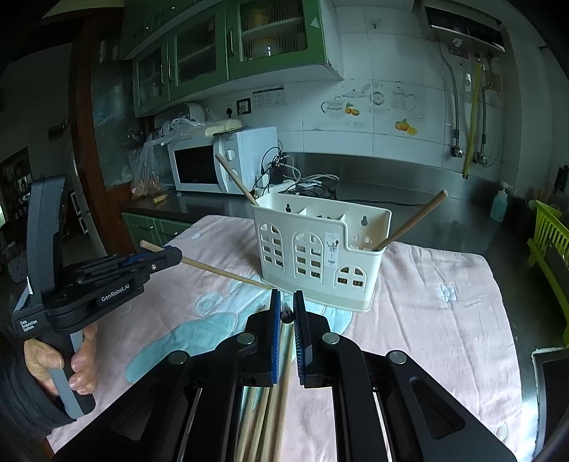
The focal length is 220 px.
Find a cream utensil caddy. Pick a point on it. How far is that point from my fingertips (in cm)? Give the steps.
Where the fingertips would meet: at (285, 302), depth ~ 12.9 cm
Cream utensil caddy: at (312, 249), depth ~ 29.1 cm
Forward = object depth - fingertip depth = 29.1 - 12.9 = 16.2 cm
Right of the fingertips ~ 3.7 cm
Down from the fingertips ~ -2.6 cm
Distance = sqrt(forward**2 + right**2 + down**2) = sqrt(16.2**2 + 3.7**2 + (-2.6)**2) = 16.8 cm
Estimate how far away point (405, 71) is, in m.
0.593
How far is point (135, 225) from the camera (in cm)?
97.1
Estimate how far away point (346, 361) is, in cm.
6.2
